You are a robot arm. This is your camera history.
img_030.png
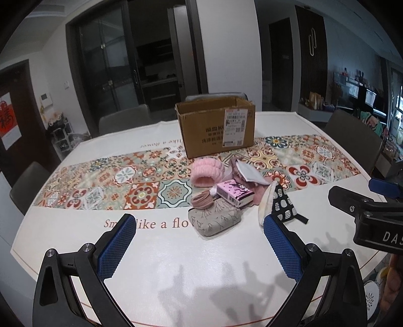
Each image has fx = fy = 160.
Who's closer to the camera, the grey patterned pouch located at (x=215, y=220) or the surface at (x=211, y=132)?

grey patterned pouch located at (x=215, y=220)

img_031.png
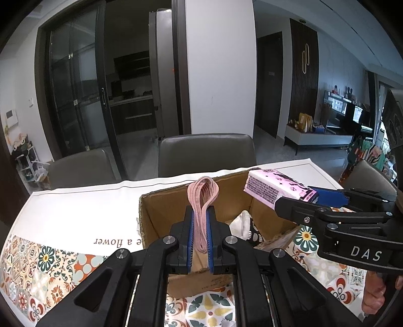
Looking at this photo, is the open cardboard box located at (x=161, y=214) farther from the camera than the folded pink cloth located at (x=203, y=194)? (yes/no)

Yes

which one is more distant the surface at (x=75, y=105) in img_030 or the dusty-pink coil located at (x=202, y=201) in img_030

surface at (x=75, y=105) in img_030

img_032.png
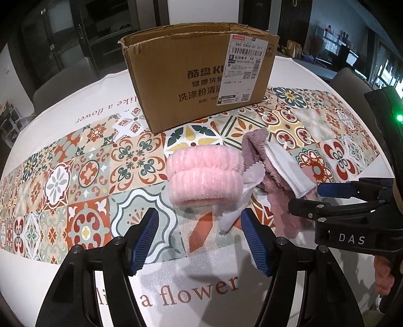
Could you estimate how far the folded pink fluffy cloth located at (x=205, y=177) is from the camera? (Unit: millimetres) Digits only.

135

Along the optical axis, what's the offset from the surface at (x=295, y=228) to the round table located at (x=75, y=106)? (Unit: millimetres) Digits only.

178

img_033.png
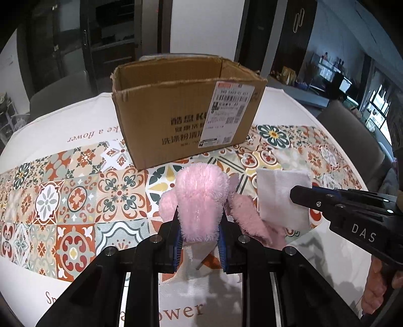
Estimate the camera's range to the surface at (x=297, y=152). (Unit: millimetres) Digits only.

333

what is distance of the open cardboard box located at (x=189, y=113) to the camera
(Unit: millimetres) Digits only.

205

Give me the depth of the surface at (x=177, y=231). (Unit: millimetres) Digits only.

88

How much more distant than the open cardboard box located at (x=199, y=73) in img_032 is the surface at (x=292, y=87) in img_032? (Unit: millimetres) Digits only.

158

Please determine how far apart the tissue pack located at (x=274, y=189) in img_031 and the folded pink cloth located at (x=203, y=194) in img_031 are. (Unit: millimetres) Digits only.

65

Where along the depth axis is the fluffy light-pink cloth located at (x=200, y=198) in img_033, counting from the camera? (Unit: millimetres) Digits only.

98

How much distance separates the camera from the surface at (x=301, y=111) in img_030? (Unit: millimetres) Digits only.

2085

